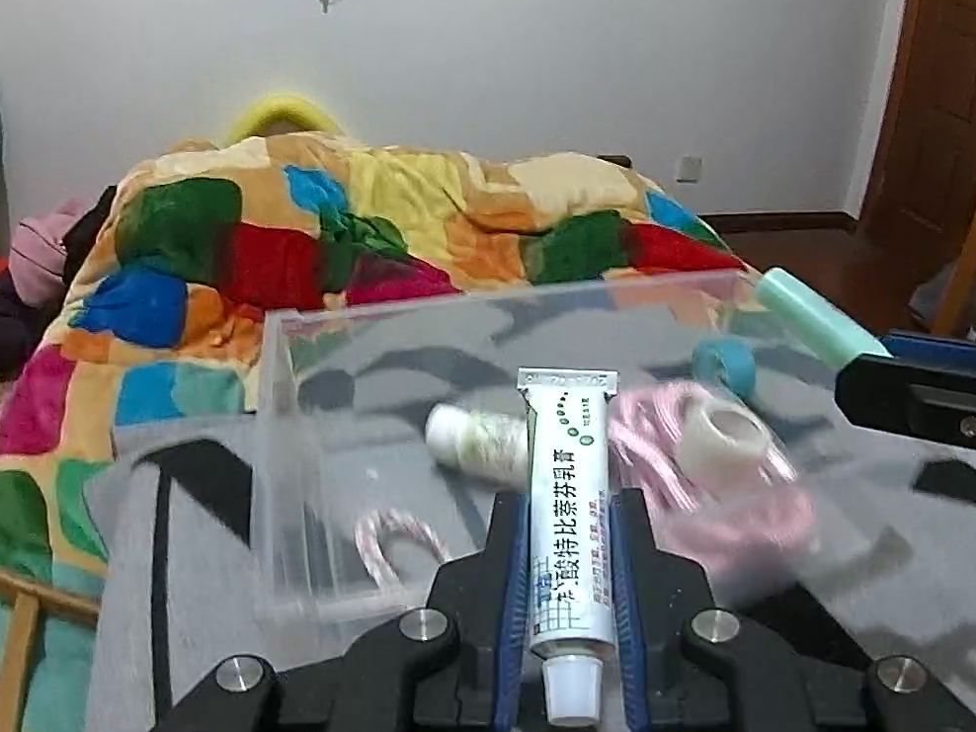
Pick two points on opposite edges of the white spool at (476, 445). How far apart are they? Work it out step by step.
Physical size ≈ 3.1 cm
Edges: (471, 478), (482, 410)
Size in the image = √((482 − 471)² + (478 − 410)²) = 69 px
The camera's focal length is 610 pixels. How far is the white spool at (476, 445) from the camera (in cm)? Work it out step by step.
Depth = focal length × physical size ÷ size in the image = 610 × 3.1 ÷ 69 = 27.4 cm
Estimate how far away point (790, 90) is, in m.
1.988
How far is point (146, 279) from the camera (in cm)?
53.4
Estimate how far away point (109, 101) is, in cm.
115.5
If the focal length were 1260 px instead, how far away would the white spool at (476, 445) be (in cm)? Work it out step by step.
Depth = focal length × physical size ÷ size in the image = 1260 × 3.1 ÷ 69 = 56.6 cm
